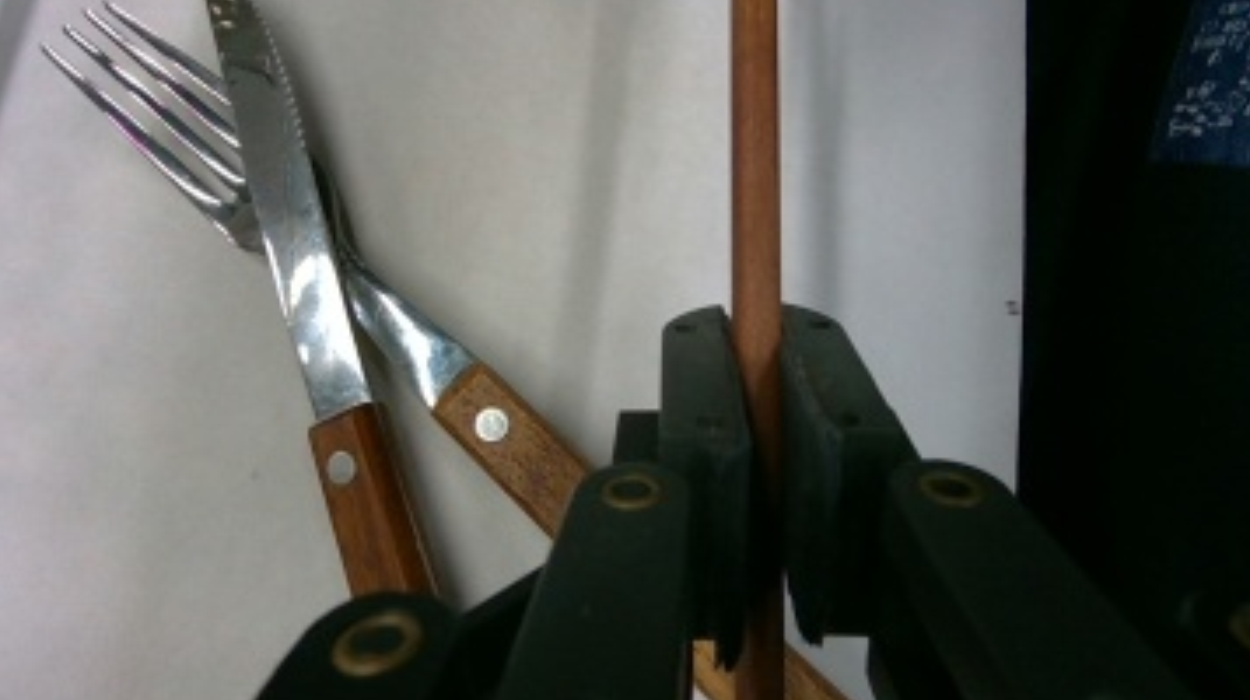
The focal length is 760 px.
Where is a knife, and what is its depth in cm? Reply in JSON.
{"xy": [379, 551], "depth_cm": 12.9}
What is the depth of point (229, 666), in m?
0.136
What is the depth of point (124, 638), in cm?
13.8
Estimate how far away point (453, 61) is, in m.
0.164
